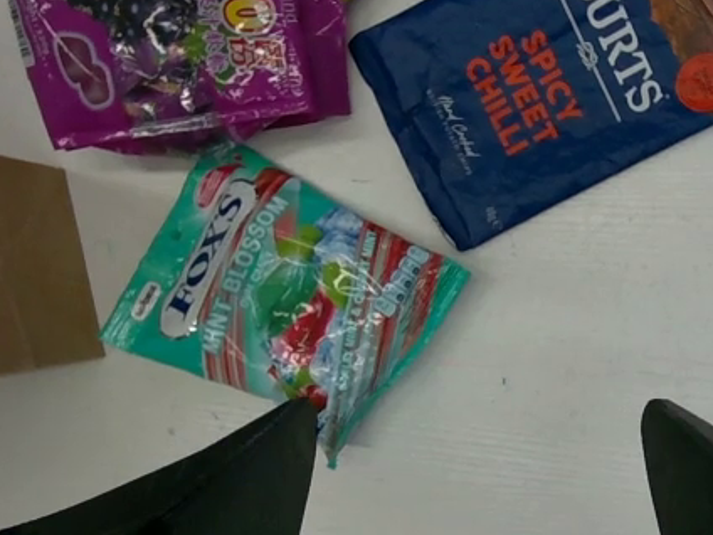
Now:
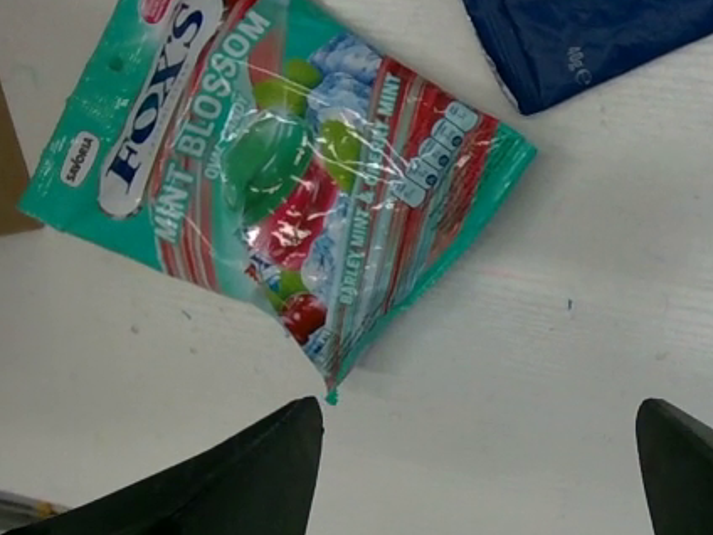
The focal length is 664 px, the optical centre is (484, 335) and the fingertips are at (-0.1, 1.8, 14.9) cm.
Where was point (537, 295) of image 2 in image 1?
[480, 376]
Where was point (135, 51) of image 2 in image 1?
[190, 226]
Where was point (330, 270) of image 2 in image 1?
[330, 365]
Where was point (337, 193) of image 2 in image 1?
[335, 311]
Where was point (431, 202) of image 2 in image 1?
[400, 313]
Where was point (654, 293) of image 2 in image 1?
[563, 367]
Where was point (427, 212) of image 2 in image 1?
[398, 320]
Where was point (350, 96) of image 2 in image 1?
[343, 246]
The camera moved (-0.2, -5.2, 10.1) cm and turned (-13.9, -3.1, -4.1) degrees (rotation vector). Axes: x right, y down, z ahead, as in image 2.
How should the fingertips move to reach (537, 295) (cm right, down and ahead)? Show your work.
Match in image 1: (480, 376)
Lens distortion: small
Without the rotation = (480, 376) rotated by (13.9, 3.1, 4.1) degrees = (519, 214)
Parallax in y = 214 − 295 = -81 px
Pixels from centre = 214 − 335 = -121 px
Depth = (focal length × move down − pixels from centre × move ahead) ÷ parallax = (664 × (-5.2) − (-121) × 10.1) ÷ (-81) = (-3452.8 − (-1222.1)) ÷ (-81) = -2230.7 ÷ (-81) = 27.5 cm
Right of the camera = (x − centre x) × depth ÷ focal length = (537 − 484) × 27.5 ÷ 664 = 2.2 cm
Down from the camera = (y − centre y) × depth ÷ focal length = (295 − 335) × 27.5 ÷ 664 = -1.7 cm
From the fingertips = (right, down, depth) − fingertips = (2.2, -1.7, 27.5) − (-0.1, 1.8, 14.9) = (2.3, -3.5, 12.6) cm
Between the fingers? no
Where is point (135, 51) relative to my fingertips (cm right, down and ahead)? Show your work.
Match in image 1: (190, 226)
Lens distortion: small
Without the rotation = (190, 226) rotated by (13.9, 3.1, 4.1) degrees = (226, 33)
Parallax in x = 226 − 135 = 91 px
Pixels from centre = 226 − 484 = -258 px
Depth = (focal length × move right − pixels from centre × move ahead) ÷ parallax = (664 × (-0.2) − (-258) × 10.1) ÷ 91 = (-132.8 − (-2605.8)) ÷ 91 = 2473 ÷ 91 = 27.2 cm
Right of the camera ≈ -14.5 cm
Down from the camera ≈ -11.8 cm
From the fingertips = (right, down, depth) − fingertips = (-14.5, -11.8, 27.2) − (-0.1, 1.8, 14.9) = (-14.4, -13.6, 12.3) cm
Between the fingers? no
